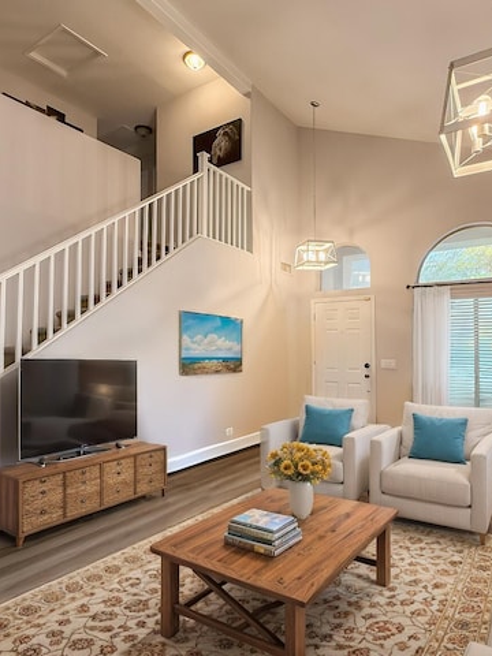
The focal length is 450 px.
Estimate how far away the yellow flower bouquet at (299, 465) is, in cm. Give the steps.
Opposite edges: (266, 460), (331, 465)
Physical span ≈ 37.1 cm
Span in the image = √((331 - 266)² + (465 - 460)²) = 65 px
Distance = focal length × physical span / span in the image = 450 × 37.1 / 65 = 256.8 cm
